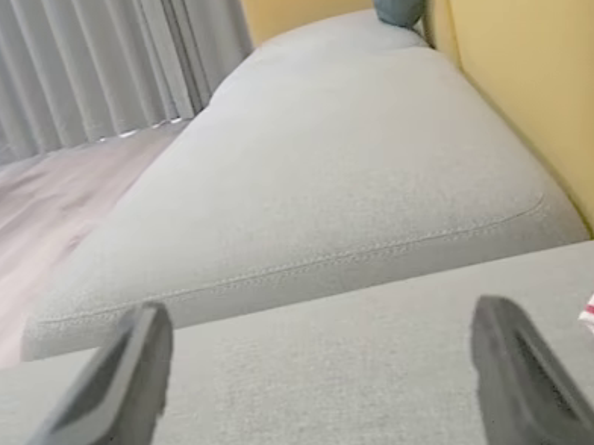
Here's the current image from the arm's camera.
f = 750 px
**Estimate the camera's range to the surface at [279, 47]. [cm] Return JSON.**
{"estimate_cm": 233}

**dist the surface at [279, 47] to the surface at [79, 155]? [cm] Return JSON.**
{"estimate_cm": 177}

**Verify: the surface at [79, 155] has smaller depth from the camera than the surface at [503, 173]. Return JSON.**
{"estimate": false}

